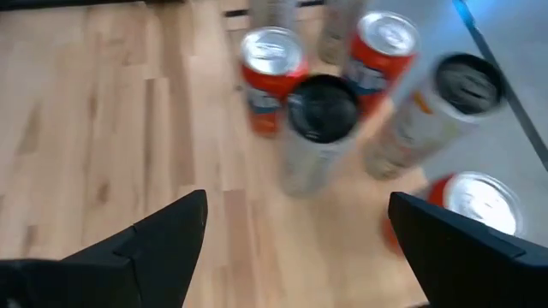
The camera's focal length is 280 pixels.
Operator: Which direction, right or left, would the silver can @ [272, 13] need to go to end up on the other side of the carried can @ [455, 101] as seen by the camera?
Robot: right
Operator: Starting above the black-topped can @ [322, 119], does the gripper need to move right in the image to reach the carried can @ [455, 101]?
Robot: yes
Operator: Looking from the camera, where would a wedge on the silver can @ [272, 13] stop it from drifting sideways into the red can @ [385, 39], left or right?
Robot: right
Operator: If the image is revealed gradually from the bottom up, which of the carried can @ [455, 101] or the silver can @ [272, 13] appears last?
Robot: the silver can
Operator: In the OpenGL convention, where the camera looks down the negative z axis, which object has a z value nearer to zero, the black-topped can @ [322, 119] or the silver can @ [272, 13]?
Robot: the black-topped can
